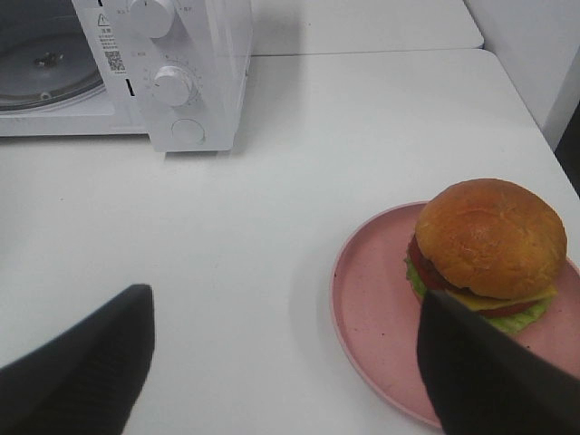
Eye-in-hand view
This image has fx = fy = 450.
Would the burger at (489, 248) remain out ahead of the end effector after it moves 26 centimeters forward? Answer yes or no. No.
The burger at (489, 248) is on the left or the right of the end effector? Right.
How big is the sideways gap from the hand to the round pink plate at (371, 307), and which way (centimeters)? Right by 7.2 centimeters.
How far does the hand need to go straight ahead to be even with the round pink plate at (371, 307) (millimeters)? 222 millimeters.
